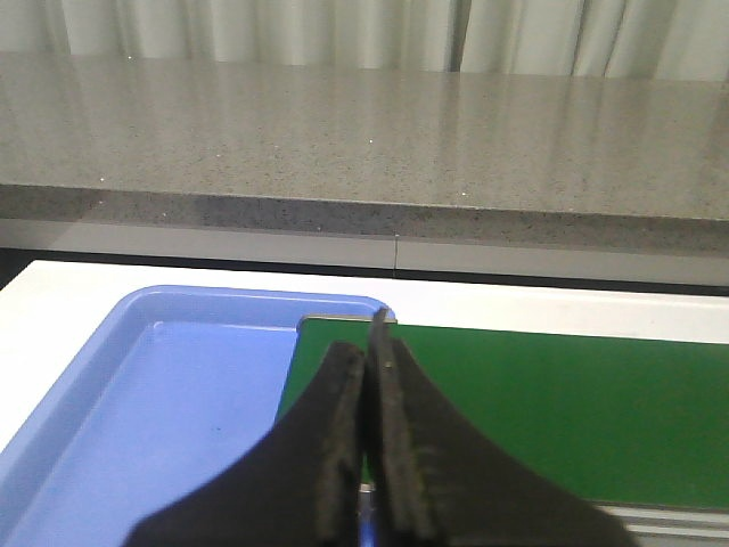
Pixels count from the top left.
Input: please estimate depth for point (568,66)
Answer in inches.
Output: 41.2
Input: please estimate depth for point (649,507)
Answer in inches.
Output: 12.4
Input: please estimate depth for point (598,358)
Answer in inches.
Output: 16.5
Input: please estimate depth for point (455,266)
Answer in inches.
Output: 24.6
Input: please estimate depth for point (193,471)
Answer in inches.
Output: 15.8
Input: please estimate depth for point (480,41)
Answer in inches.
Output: 40.7
